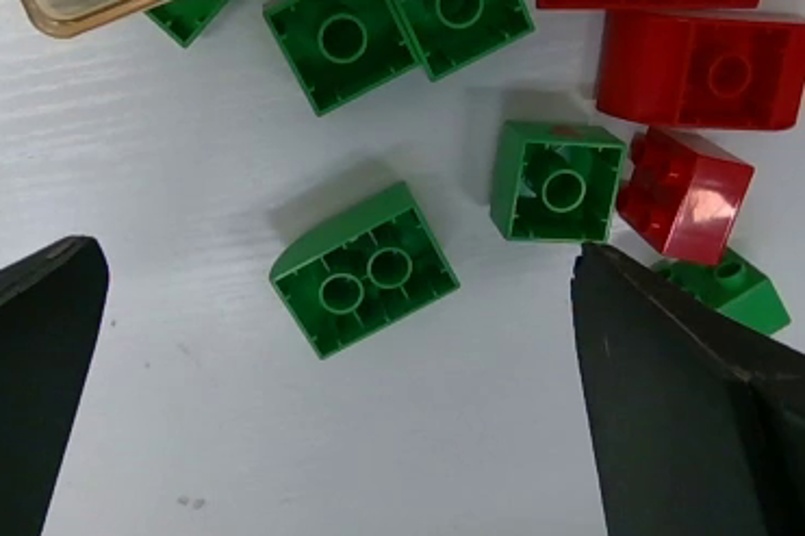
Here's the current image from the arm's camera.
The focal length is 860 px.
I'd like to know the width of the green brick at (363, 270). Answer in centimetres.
~4.8 centimetres

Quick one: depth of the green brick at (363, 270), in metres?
~0.249 metres

